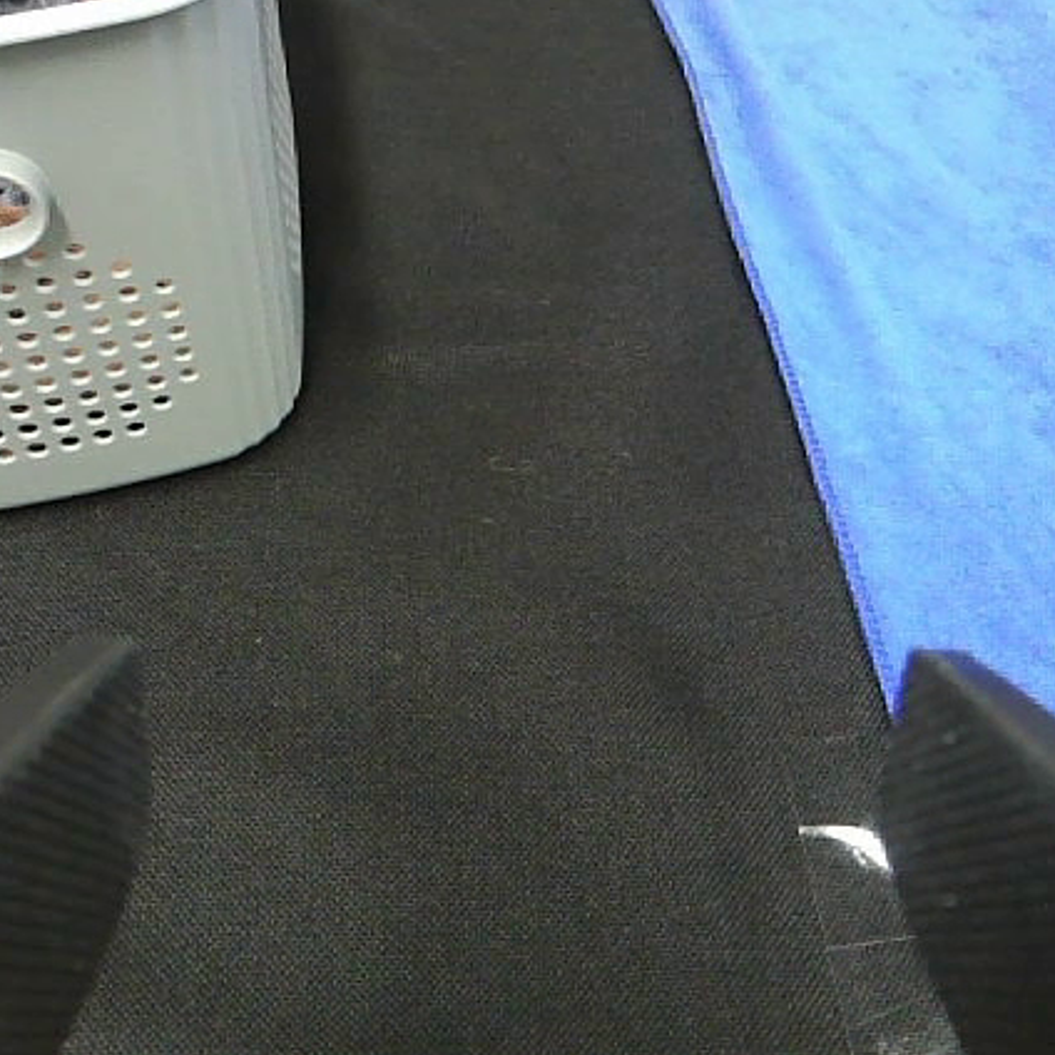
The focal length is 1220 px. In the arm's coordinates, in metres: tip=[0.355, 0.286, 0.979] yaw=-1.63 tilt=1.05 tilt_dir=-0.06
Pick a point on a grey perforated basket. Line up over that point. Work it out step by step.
Grey perforated basket: pixel (11, 344)
Spot straight below the gripper: below the picture
Error right in the picture ≈ -0.146 m
Error up in the picture ≈ 0.192 m
Picture right, in the arm's axes = (cos(yaw), sin(yaw)) = (cos(-1.63), sin(-1.63)) = (-0.059, -0.998)
Picture up, in the arm's axes = (-sin(yaw), cos(yaw)) = (0.998, -0.059)
Move = error right * picture right + error up * picture up = -0.146 * (-0.059, -0.998) + 0.192 * (0.998, -0.059) = (0.200, 0.134) m
Goal = tip + move = (0.355, 0.286) + (0.200, 0.134) = (0.555, 0.420) m
Distance to move = sqrt(0.200^2 + 0.134^2) = 0.241 m
Lined up to begin with (within 0.02 m)? 0.241 >= 0.02, so no
